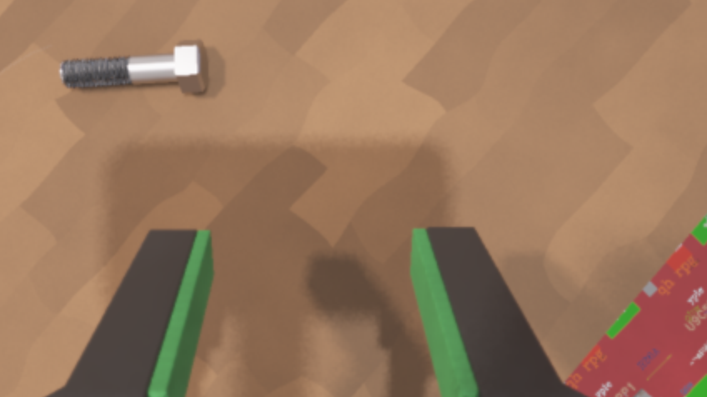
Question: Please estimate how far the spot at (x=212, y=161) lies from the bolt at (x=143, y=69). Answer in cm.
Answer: 3.1 cm

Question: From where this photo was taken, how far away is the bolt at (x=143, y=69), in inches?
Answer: 6.8 in

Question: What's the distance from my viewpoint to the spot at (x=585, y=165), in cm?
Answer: 18.4 cm

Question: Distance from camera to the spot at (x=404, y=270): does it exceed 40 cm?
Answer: nope

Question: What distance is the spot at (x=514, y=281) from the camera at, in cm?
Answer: 18.3 cm

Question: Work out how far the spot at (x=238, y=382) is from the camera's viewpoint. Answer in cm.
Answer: 18.0 cm

